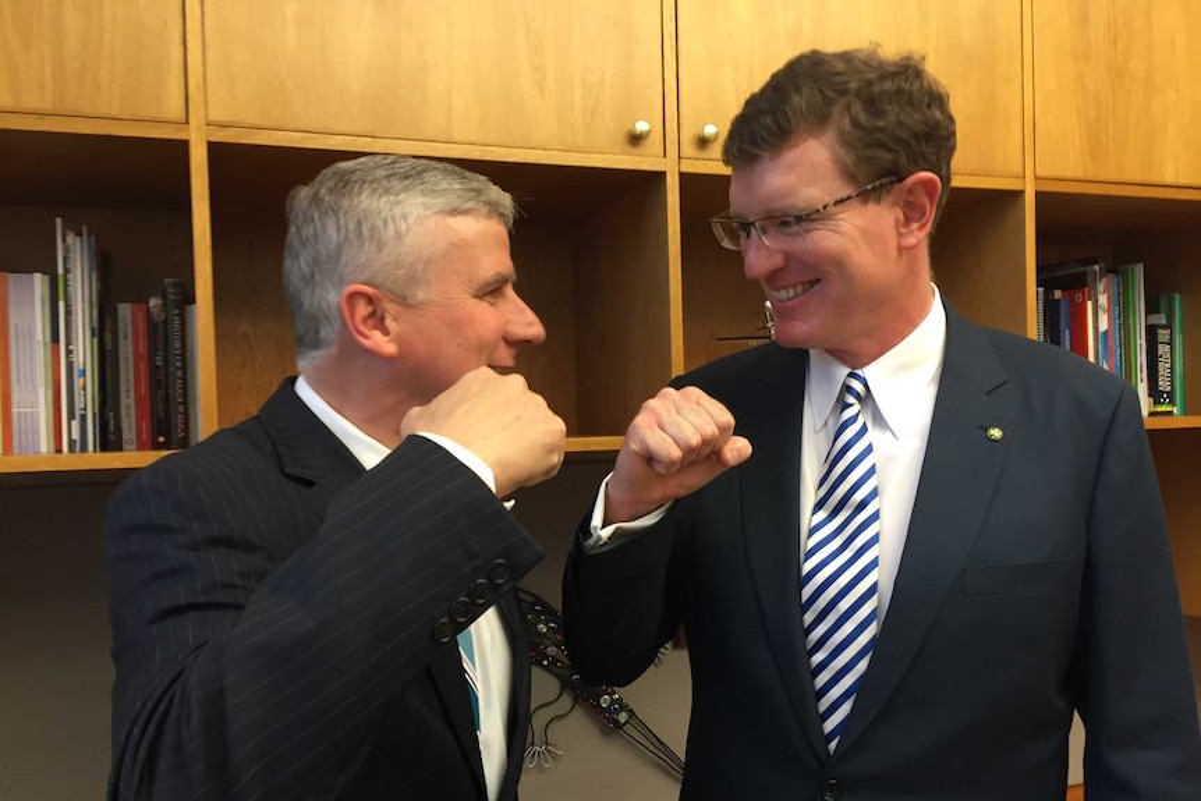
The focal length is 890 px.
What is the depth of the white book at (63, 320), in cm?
138.3
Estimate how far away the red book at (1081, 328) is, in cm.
196.9
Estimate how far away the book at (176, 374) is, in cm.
144.0
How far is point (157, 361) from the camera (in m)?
1.438
